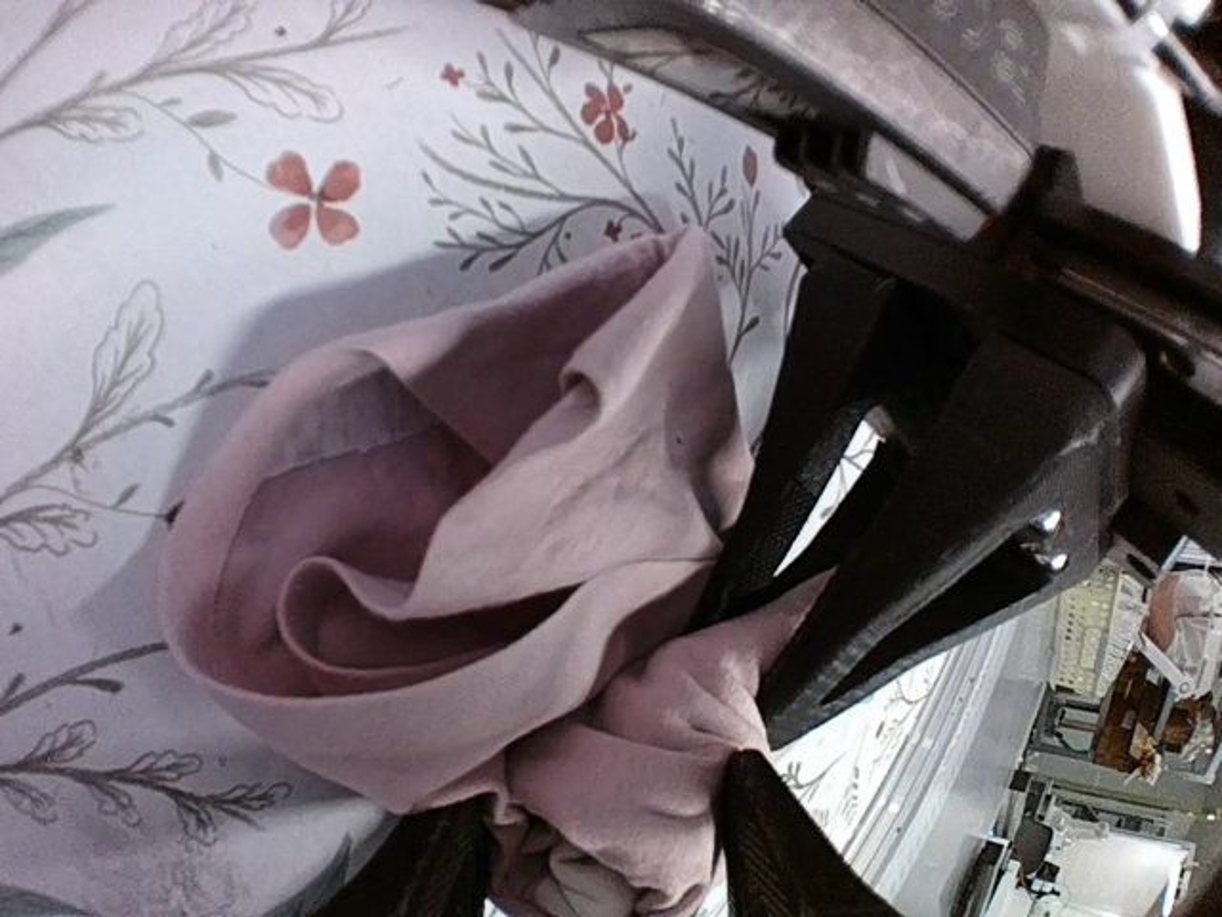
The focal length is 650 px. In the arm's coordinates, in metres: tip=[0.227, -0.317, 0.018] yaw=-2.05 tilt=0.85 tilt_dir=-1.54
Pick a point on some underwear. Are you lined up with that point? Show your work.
Underwear: pixel (514, 574)
Where the gripper would land, going straight down: (607, 779)
Offset right in the image ≈ -0.018 m
Offset up in the image ≈ 0.038 m
Image right, in the arm's axes = (cos(yaw), sin(yaw)) = (cos(-2.05), sin(-2.05)) = (-0.461, -0.887)
Image up, in the arm's axes = (-sin(yaw), cos(yaw)) = (0.887, -0.461)
Move = offset right × image right + offset up × image up = -0.018 × (-0.461, -0.887) + 0.038 × (0.887, -0.461) = (0.042, -0.002) m
Goal = tip + move = (0.227, -0.317) + (0.042, -0.002) = (0.269, -0.319) m
Length of the move = √(0.042² + (-0.002)²) = 0.042 m
Lined up (within 0.02 m)? 0.042 ≥ 0.02, so no
